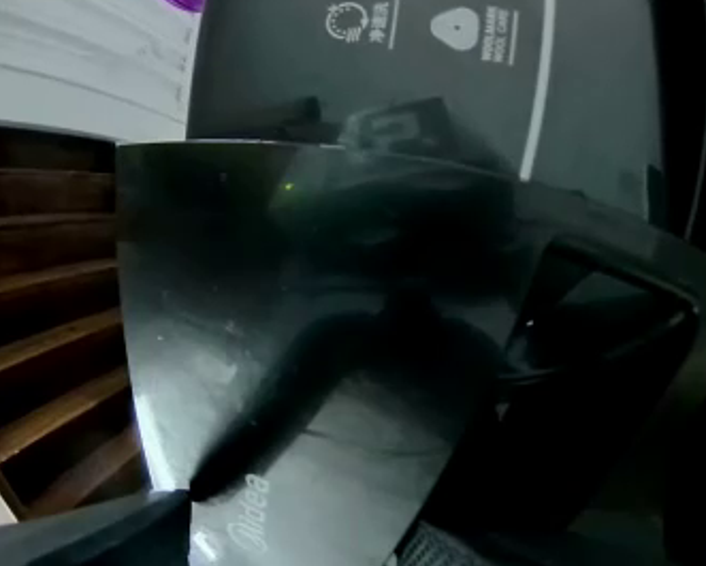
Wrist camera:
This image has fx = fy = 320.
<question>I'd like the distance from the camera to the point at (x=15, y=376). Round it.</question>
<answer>around 69 centimeters</answer>
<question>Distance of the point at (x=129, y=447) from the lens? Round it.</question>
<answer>around 97 centimeters</answer>
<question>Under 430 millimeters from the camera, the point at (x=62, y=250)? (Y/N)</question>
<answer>N</answer>
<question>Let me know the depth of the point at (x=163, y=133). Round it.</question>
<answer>around 163 centimeters</answer>
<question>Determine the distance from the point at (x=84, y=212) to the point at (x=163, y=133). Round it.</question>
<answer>around 67 centimeters</answer>
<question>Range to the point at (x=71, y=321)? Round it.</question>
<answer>around 103 centimeters</answer>
